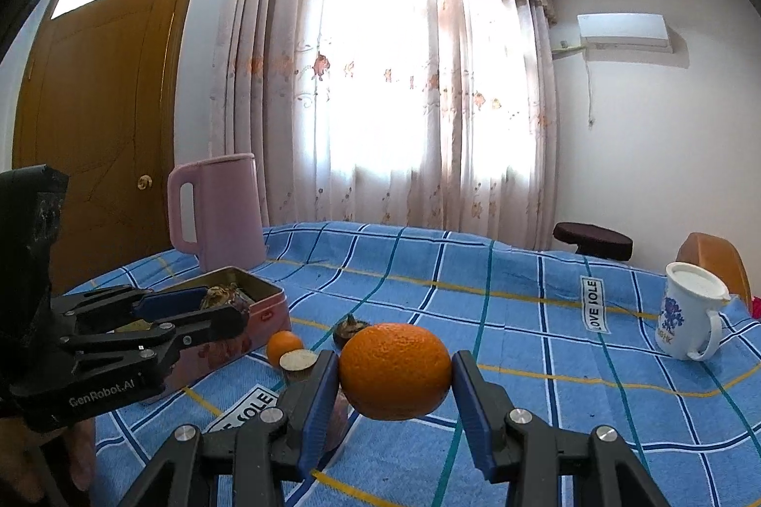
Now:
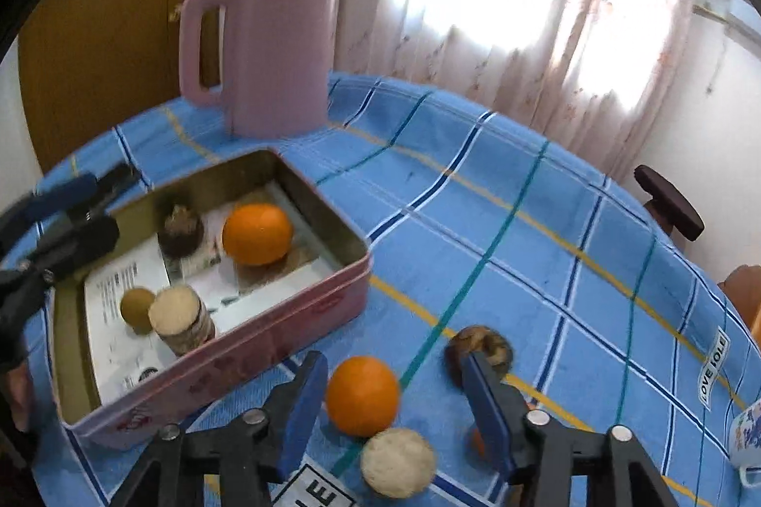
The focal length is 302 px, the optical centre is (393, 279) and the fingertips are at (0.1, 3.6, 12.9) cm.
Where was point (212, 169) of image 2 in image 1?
[197, 279]
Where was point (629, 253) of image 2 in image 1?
[474, 268]
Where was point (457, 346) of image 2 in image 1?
[337, 328]
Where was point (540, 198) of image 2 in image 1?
[402, 262]
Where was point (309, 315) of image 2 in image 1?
[258, 321]
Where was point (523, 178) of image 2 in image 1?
[389, 255]
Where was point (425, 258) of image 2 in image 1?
[325, 306]
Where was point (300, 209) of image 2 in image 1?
[250, 295]
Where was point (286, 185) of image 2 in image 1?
[243, 286]
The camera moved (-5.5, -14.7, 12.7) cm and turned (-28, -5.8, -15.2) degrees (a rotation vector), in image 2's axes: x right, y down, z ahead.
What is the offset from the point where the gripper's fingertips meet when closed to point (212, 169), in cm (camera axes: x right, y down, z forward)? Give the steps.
Match in image 1: (197, 279)
Lens distortion: too large to triangulate
Depth by eye ≈ 19.1 cm
Right of the camera ≈ -13.9 cm
Down from the camera ≈ -8.5 cm
From the fingertips = (right, down, depth) - fingertips = (-13.9, -8.5, 19.1) - (0.1, 3.6, 12.9) = (-14.0, -12.1, 6.2) cm
Between the fingers? no
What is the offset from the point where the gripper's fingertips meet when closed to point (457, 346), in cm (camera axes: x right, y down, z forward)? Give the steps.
Match in image 1: (337, 328)
Lens distortion: small
Without the rotation = (337, 328) rotated by (28, 5.8, 15.2) degrees = (375, 165)
Parallax in y = 165 - 346 = -181 px
Pixels from centre = 165 - 279 = -114 px
Depth = (focal length · move down - pixels from centre · move ahead) / parallax = (302 · (-14.7) - (-114) · 12.7) / (-181) = (-4439.4 - (-1447.8)) / (-181) = -2991.6 / (-181) = 16.5 cm
Right of the camera ≈ 3.6 cm
Down from the camera ≈ 3.8 cm
From the fingertips = (right, down, depth) - fingertips = (3.6, 3.8, 16.5) - (0.1, 3.6, 12.9) = (3.5, 0.2, 3.6) cm
Between the fingers? no
